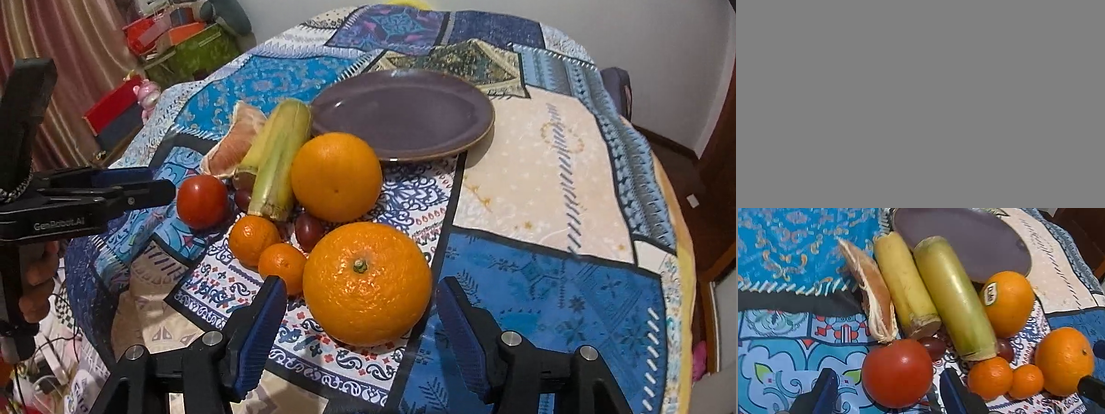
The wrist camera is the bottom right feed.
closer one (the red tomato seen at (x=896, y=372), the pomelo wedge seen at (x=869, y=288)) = red tomato
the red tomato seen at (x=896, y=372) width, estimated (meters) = 0.049
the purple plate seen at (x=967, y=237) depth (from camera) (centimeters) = 28.9
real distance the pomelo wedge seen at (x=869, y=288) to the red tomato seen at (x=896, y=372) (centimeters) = 6.9
